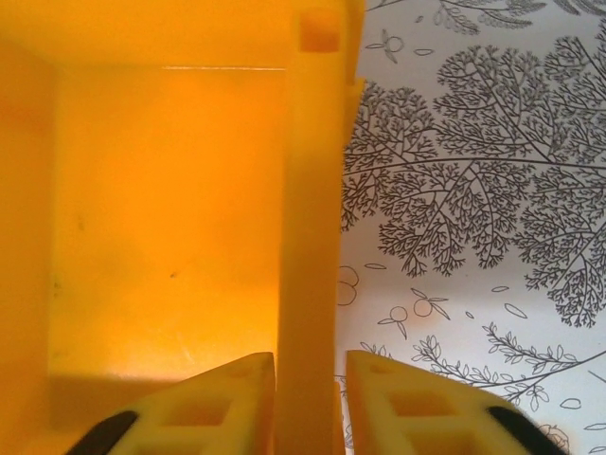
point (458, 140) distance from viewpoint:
5.3 inches
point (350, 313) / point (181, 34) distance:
4.3 inches
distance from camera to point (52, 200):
5.5 inches
